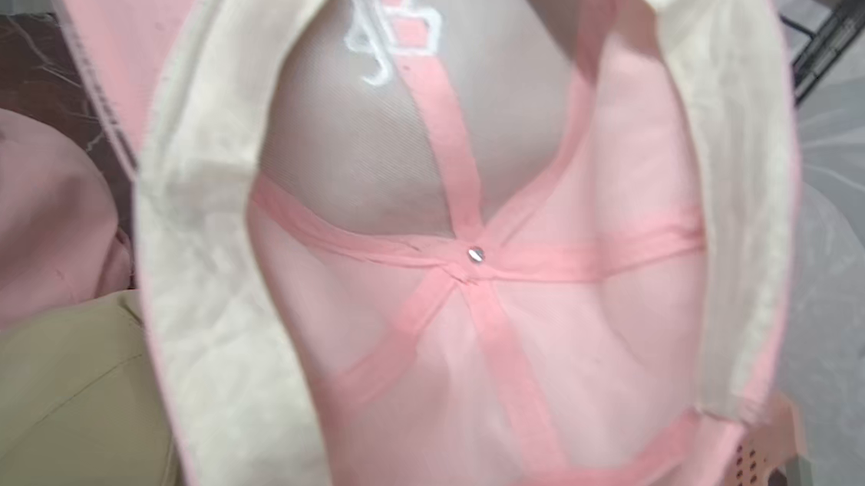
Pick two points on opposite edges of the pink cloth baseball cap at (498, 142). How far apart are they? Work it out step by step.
True size ~ 17.2 cm
Edges: (136, 244), (786, 62)
Size in the image = sqrt((786 - 136)**2 + (244 - 62)**2) = 675 px
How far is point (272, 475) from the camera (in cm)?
11.5
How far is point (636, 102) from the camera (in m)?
0.170
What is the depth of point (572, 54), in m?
0.185
